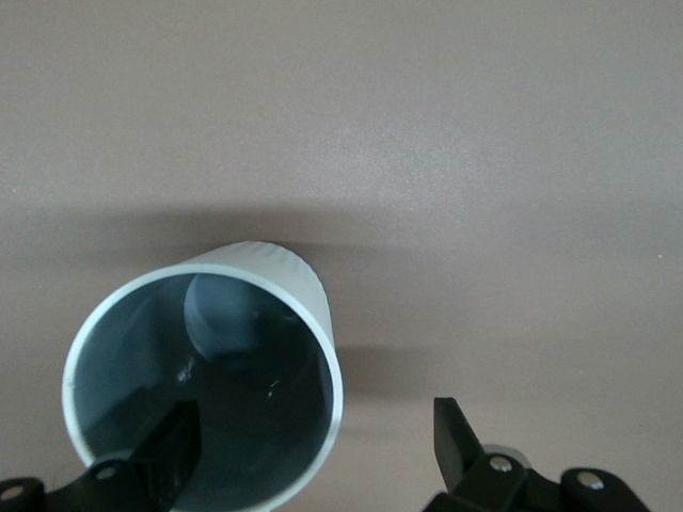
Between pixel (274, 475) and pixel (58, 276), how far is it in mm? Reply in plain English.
Straight line: 150 millimetres.

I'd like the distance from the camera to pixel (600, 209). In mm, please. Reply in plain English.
I'd say 214 millimetres.

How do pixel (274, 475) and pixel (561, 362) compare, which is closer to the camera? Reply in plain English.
The closer one is pixel (274, 475).

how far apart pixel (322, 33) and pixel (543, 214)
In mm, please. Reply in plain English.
They're about 143 millimetres apart.

